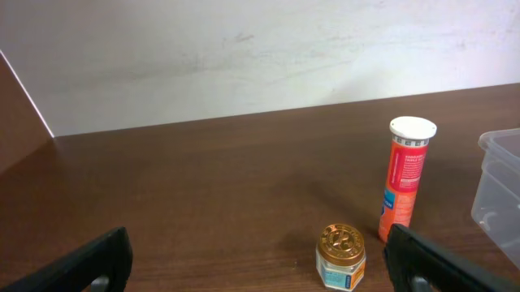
Query: How much more forward travel do the fingers need to be level with the white cap? Reply in plain English.
Result: Measured along the approach axis, the fingertips are short of the white cap by 0.133 m.
Query: From the wrist camera, does the small gold-lidded jar show up left or right of the gripper? Reply in plain English.
Result: To reach the small gold-lidded jar, the hand has to go right.
Query: For this image, determine the depth of the small gold-lidded jar. Reply in plain English.
Result: The picture puts the small gold-lidded jar at a depth of 0.223 m.
Query: Is the gripper to the left of the white cap in the image? Answer yes or no.
Result: Yes
